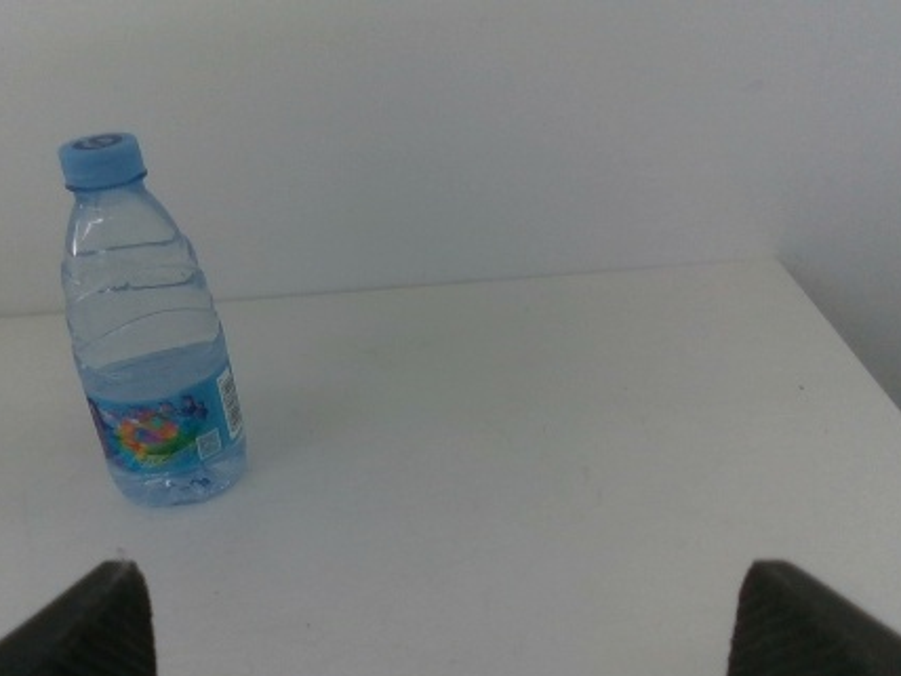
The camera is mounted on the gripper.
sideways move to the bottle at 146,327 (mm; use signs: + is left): +113
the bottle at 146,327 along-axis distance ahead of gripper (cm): 29
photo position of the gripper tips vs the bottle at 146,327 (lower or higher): lower
